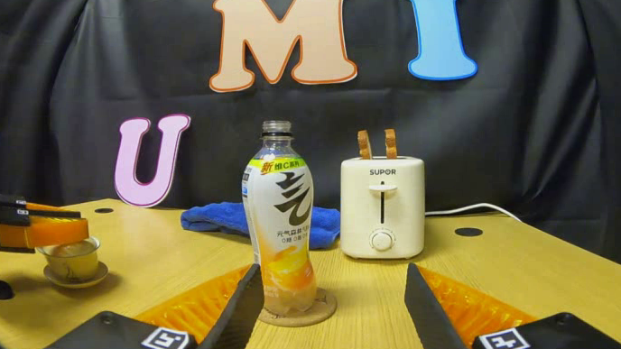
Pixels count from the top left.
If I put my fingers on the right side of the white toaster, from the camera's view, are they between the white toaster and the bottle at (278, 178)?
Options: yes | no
no
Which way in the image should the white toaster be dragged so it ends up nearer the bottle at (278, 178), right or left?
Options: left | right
left
